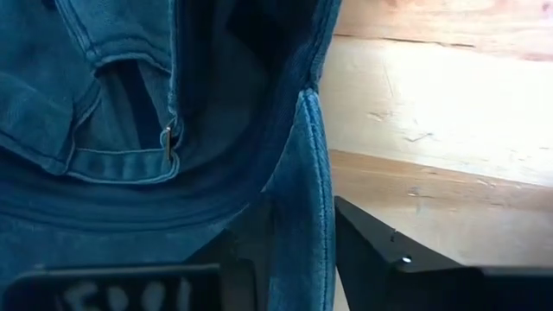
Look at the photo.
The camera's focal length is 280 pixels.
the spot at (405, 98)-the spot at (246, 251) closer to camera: The spot at (246, 251)
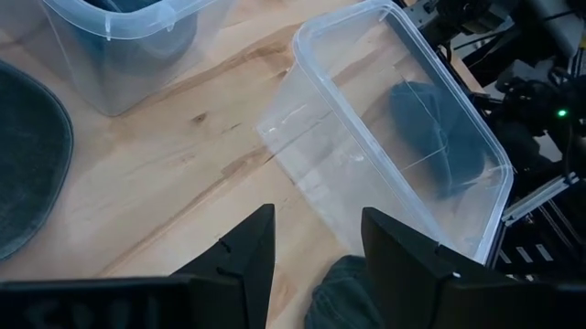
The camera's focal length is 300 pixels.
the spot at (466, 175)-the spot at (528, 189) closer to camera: The spot at (466, 175)
